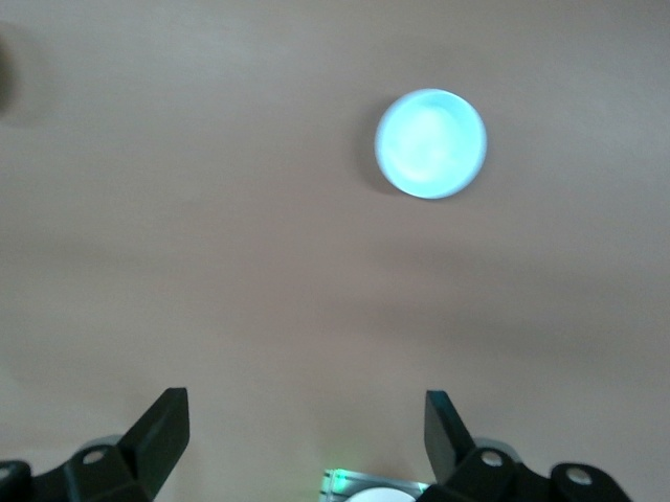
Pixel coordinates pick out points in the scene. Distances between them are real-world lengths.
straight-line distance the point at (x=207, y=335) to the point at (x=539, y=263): 48.1 centimeters
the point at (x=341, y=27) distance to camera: 47.5 centimeters
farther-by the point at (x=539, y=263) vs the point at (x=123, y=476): 45.1 centimeters
